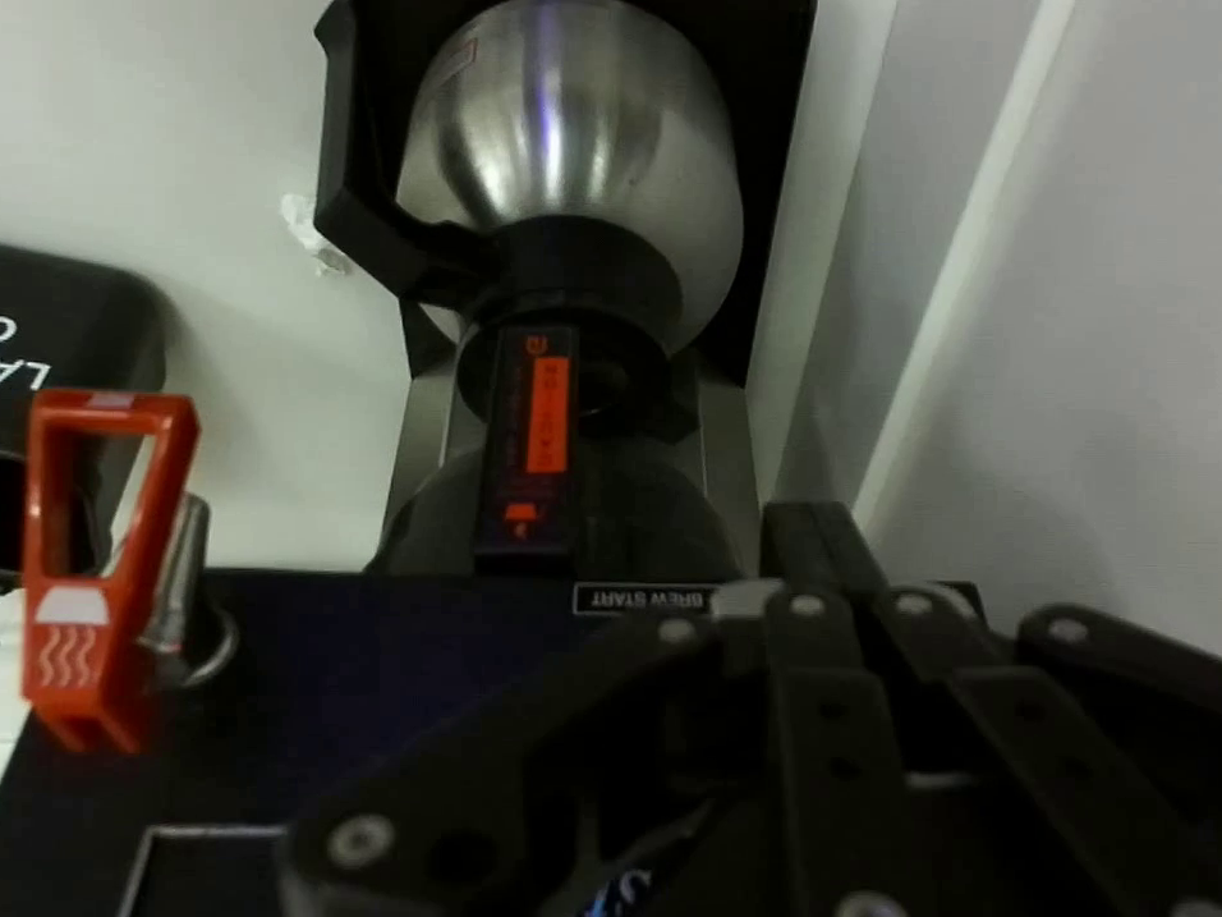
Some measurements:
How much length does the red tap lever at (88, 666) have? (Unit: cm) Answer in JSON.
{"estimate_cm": 6.4}

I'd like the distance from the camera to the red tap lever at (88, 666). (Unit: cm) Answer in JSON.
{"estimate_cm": 15.9}

